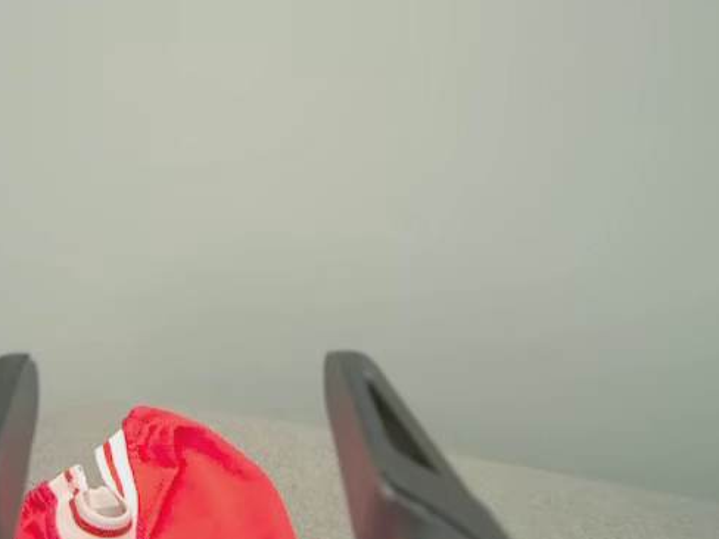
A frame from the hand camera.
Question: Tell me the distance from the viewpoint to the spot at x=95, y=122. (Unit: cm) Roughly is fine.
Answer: 70

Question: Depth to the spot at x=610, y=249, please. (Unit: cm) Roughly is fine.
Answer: 70

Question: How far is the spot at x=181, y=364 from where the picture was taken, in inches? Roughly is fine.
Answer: 31

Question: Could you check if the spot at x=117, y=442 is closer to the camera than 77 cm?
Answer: Yes

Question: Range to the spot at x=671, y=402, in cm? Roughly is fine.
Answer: 74

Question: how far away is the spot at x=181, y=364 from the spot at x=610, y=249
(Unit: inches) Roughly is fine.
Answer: 17

